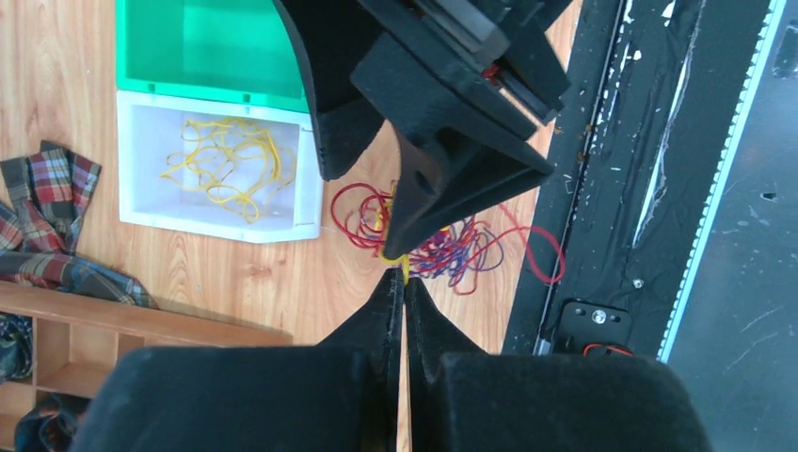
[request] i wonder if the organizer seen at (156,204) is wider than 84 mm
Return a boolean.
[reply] True
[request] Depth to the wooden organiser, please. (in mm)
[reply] 475
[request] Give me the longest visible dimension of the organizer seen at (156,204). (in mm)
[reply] 185
